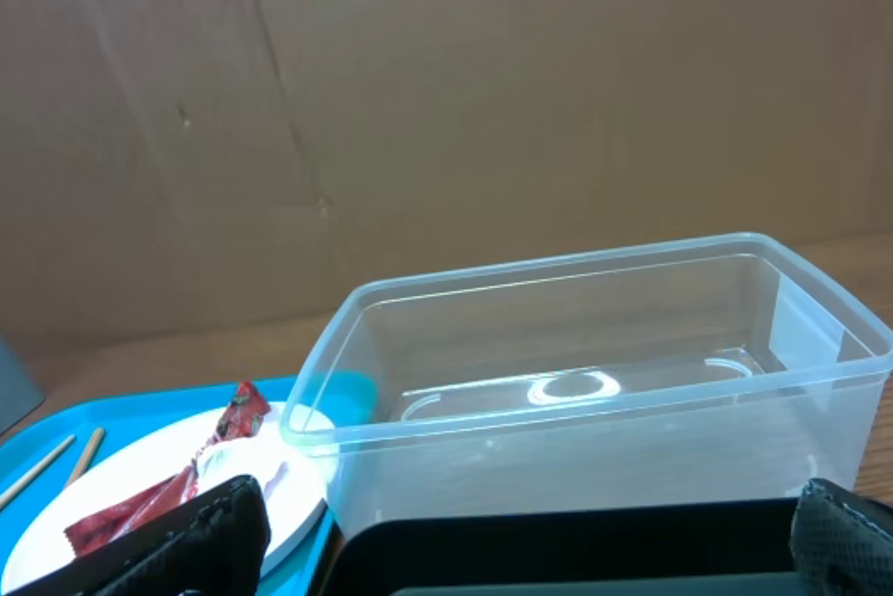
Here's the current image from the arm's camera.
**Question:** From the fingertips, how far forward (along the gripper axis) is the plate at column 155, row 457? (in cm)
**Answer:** Around 24.1 cm

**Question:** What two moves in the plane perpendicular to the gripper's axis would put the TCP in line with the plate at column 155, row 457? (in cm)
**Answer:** Left by 27.1 cm and down by 19.4 cm

